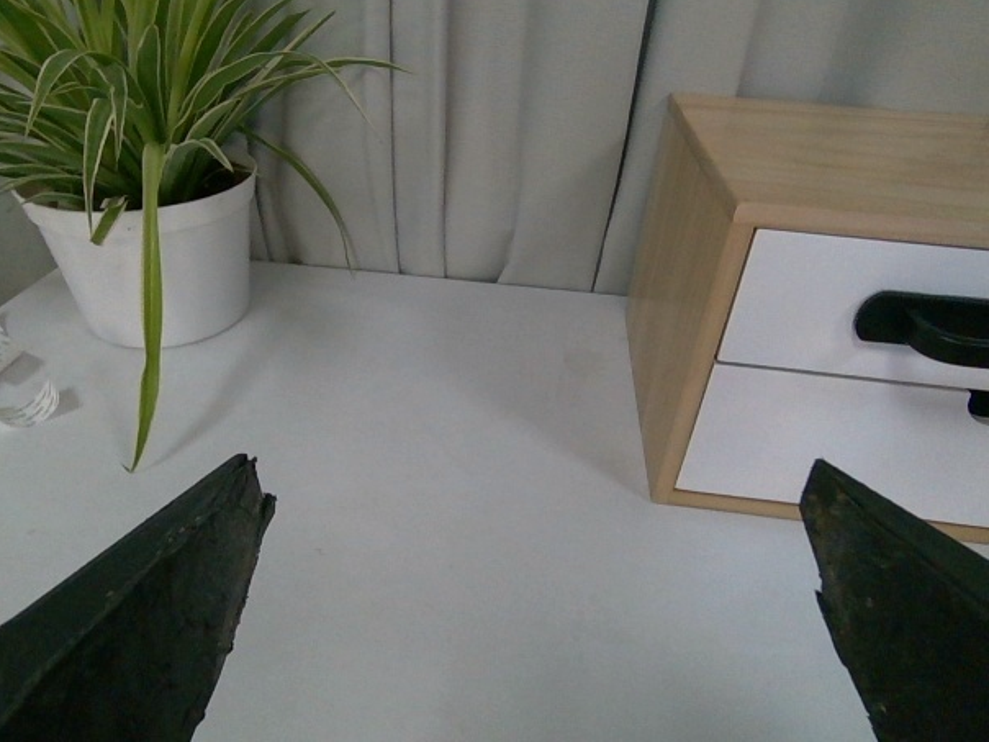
What's the range from the camera to the drawer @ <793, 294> in centimeters? Roughly is fine. Just the number. Answer: 34
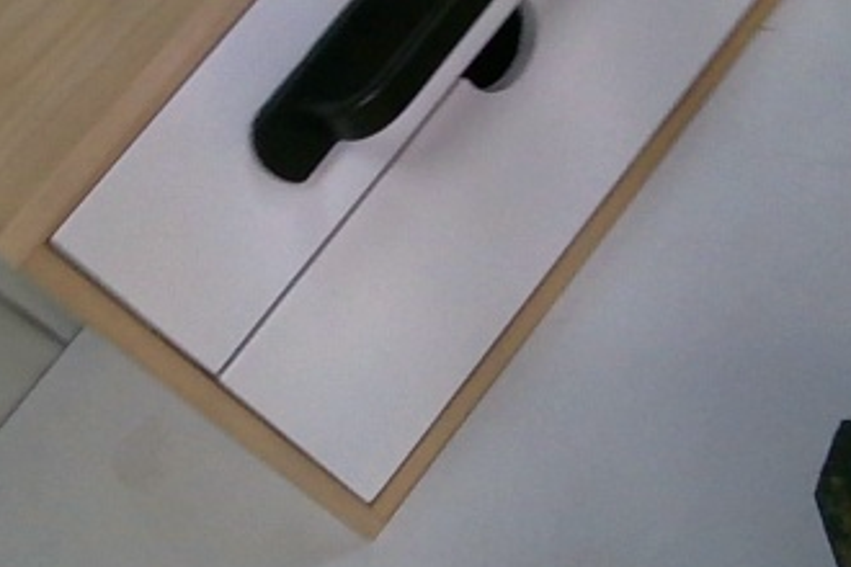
What's the range from the camera to the drawer @ <210, 207> in centimeters? Roughly is fine. Just the number. Answer: 33
